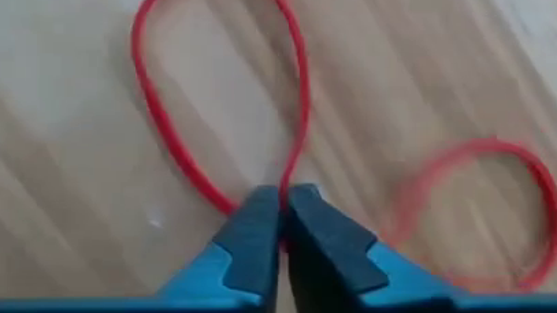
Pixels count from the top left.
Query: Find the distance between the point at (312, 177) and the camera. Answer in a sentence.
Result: From where the picture was taken, the point at (312, 177) is about 10.7 centimetres away.
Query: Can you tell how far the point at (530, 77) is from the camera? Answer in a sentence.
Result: In camera coordinates, the point at (530, 77) has a depth of 11.2 centimetres.
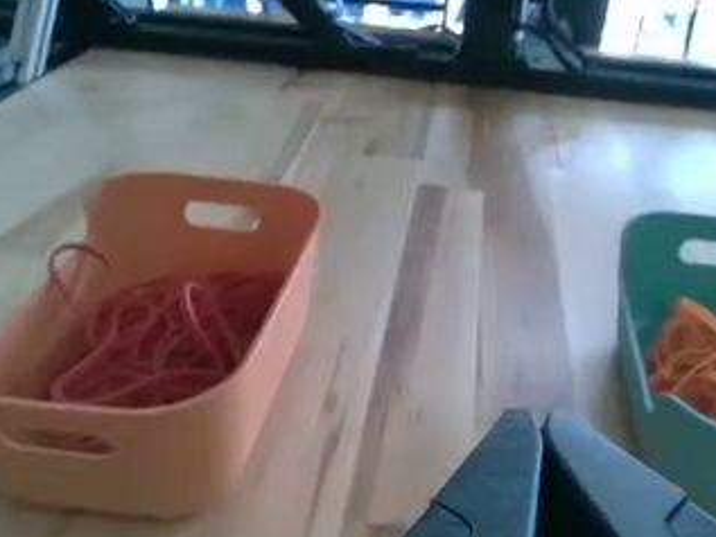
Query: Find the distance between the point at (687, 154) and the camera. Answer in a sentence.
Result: From where the picture was taken, the point at (687, 154) is about 55.3 centimetres away.
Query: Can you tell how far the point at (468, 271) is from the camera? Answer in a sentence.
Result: In camera coordinates, the point at (468, 271) has a depth of 39.7 centimetres.
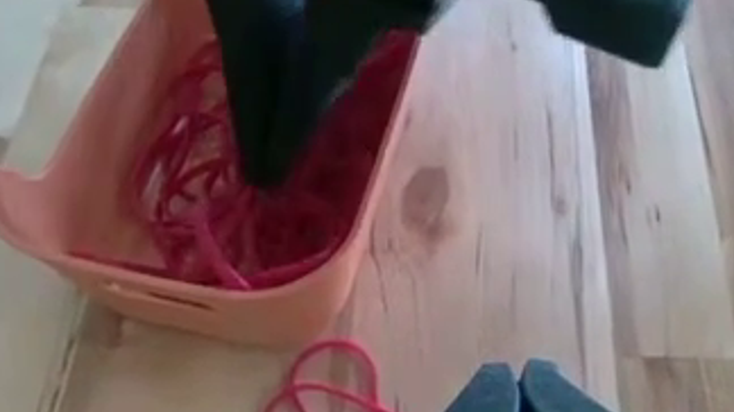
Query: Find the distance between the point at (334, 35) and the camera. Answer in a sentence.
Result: From where the picture was taken, the point at (334, 35) is about 19.4 centimetres away.
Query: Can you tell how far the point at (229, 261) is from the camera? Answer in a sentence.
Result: In camera coordinates, the point at (229, 261) has a depth of 24.9 centimetres.
